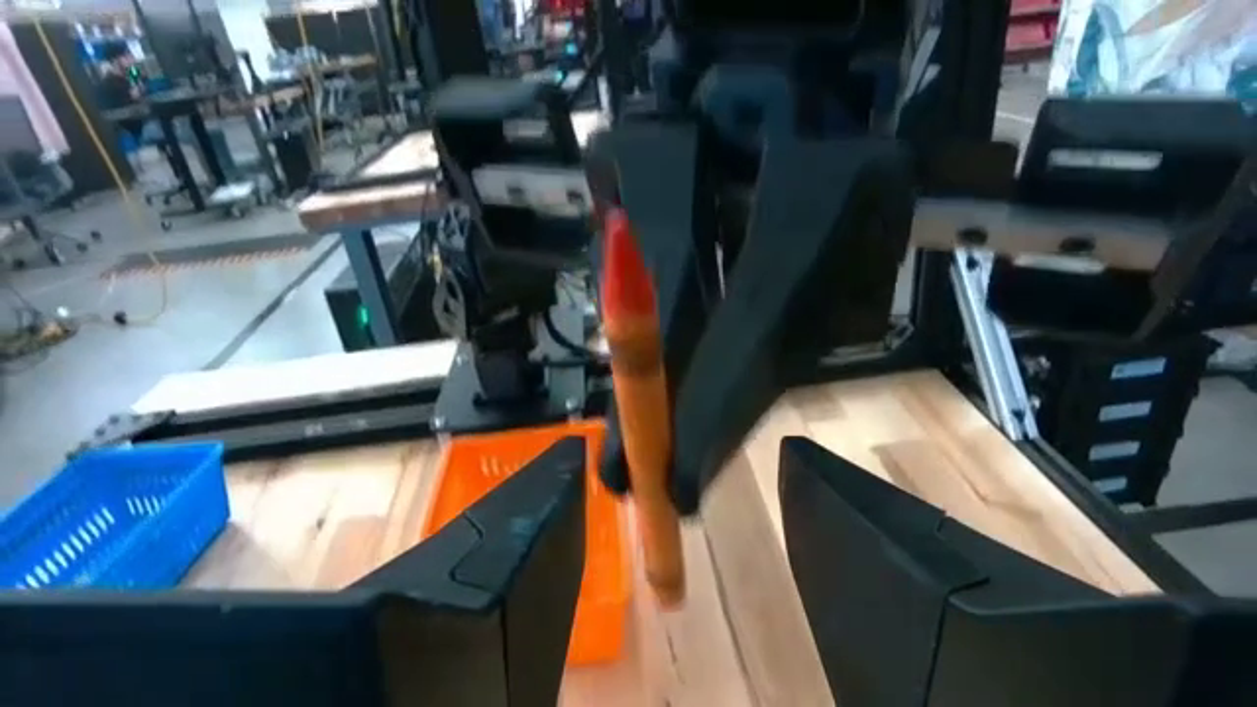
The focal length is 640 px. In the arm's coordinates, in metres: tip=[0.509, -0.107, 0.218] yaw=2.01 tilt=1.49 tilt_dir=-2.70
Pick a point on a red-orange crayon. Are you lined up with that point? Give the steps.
Red-orange crayon: pixel (631, 315)
Going straight down, the gripper lands at: (691, 469)
Gap right in the picture: about -0.006 m
Gap up in the picture: about -0.004 m
Picture right, in the arm's axes = (cos(yaw), sin(yaw)) = (cos(2.01), sin(2.01)) = (-0.425, 0.905)
Picture up, in the arm's axes = (-sin(yaw), cos(yaw)) = (-0.905, -0.425)
Move = gap right * picture right + gap up * picture up = -0.006 * (-0.425, 0.905) + (-0.004) * (-0.905, -0.425) = (0.006, -0.004) m
Target = tip + move = (0.509, -0.107) + (0.006, -0.004) = (0.515, -0.111) m
Distance to move = sqrt(0.006^2 + (-0.004)^2) = 0.007 m
Lined up (within 0.02 m)? 0.007 < 0.02, so yes
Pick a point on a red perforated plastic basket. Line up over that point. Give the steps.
Red perforated plastic basket: pixel (486, 458)
Going straight down, the gripper lands at: (691, 469)
Gap right in the picture: about -0.128 m
Gap up in the picture: about 0.266 m
Picture right, in the arm's axes = (cos(yaw), sin(yaw)) = (cos(2.01), sin(2.01)) = (-0.425, 0.905)
Picture up, in the arm's axes = (-sin(yaw), cos(yaw)) = (-0.905, -0.425)
Move = gap right * picture right + gap up * picture up = -0.128 * (-0.425, 0.905) + 0.266 * (-0.905, -0.425) = (-0.186, -0.229) m
Target = tip + move = (0.509, -0.107) + (-0.186, -0.229) = (0.323, -0.336) m
Distance to move = sqrt((-0.186)^2 + (-0.229)^2) = 0.295 m
Lined up before the move (within 0.02 m)? 0.295 >= 0.02, so no
